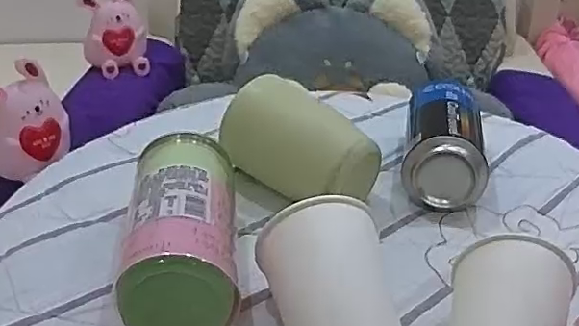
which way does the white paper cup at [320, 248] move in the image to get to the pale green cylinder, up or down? up
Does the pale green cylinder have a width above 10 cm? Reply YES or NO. NO
